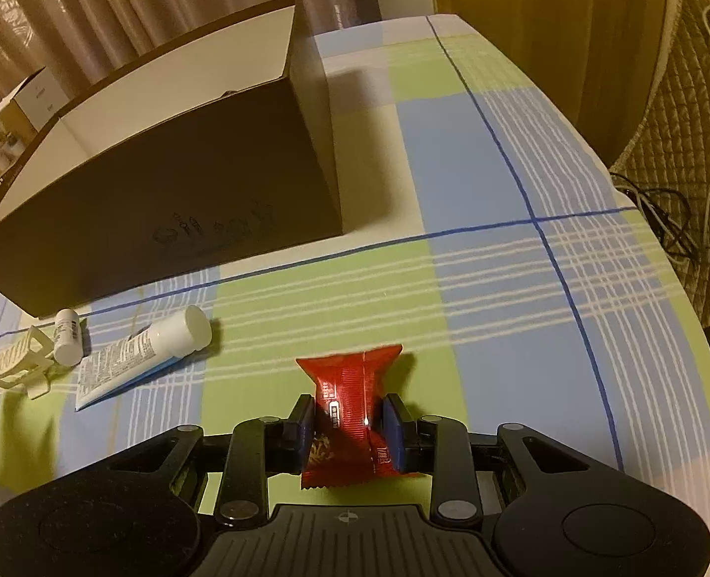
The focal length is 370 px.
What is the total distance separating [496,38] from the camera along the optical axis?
503 mm

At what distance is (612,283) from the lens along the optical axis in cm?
18.9

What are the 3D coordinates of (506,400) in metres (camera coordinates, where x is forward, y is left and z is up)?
(0.169, -0.076, -0.055)

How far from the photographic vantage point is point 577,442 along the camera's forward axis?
0.485 feet

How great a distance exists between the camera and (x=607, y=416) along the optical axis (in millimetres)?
150

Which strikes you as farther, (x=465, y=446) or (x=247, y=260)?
(x=247, y=260)

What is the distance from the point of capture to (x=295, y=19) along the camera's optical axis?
0.699ft

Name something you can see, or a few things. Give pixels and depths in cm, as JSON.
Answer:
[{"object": "checked cloth", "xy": [498, 278], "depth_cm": 20.8}, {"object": "red snack packet", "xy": [349, 398], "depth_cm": 13.9}]

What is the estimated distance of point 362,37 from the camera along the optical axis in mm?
452

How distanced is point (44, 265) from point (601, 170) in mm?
453

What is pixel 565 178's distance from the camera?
0.238 metres

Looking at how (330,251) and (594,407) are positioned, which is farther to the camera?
(330,251)

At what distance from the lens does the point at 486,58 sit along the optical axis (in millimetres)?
357

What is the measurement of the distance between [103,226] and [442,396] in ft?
0.774

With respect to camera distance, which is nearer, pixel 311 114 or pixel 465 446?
pixel 465 446

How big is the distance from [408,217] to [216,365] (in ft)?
0.515

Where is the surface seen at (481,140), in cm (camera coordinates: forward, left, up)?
(27.6, -10.3, 12.2)

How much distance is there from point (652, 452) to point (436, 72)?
39.1cm
